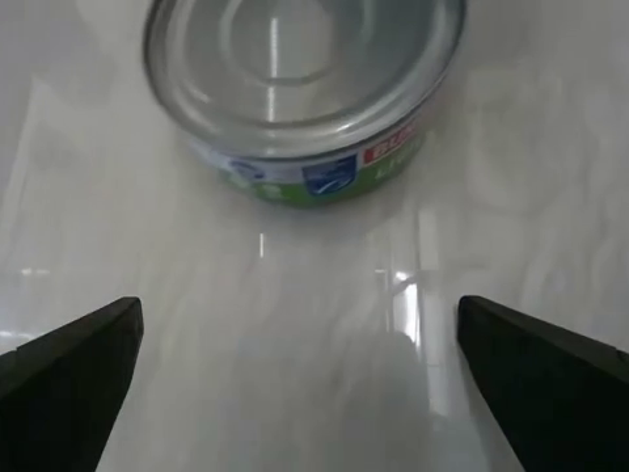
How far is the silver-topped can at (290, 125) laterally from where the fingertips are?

0.4 centimetres left

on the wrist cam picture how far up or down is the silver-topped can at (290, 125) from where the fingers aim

4.7 centimetres up

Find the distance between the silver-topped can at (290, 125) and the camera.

around 10.1 centimetres

